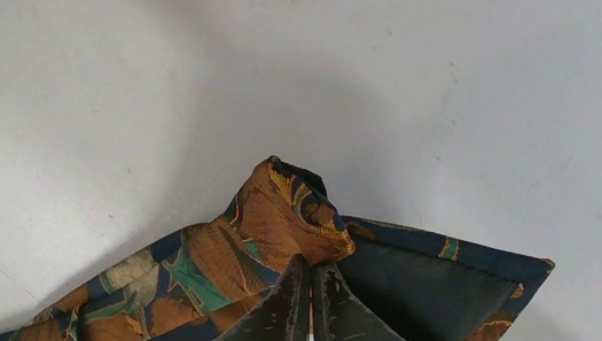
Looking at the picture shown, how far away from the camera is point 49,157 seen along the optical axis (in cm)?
28.0

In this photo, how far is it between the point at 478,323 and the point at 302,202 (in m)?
0.06

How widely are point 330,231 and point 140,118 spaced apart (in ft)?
0.49

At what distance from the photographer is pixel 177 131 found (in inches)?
9.72

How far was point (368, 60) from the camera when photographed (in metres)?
0.21

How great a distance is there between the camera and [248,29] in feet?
0.73

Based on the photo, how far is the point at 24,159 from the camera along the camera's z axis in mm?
287

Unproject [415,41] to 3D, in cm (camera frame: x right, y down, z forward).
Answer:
(4.6, -5.1, 19.9)

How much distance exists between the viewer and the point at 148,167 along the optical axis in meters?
0.26

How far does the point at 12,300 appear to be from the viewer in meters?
0.32

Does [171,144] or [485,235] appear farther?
[171,144]

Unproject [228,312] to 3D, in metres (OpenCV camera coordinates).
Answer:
(-0.031, 0.060, 0.205)

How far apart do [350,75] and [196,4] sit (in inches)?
3.12

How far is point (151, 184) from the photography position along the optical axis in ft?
0.85

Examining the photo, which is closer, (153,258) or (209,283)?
(209,283)

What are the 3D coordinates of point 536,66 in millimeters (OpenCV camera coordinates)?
(88, -39, 185)

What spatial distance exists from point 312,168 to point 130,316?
120mm

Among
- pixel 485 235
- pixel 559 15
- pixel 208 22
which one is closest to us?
pixel 559 15

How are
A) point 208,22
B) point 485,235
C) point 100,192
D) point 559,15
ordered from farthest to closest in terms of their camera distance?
point 100,192 > point 208,22 > point 485,235 > point 559,15

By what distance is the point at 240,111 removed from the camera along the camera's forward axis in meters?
0.23

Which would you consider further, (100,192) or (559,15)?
(100,192)

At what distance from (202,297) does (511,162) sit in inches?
5.55

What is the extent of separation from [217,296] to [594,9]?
0.18 m
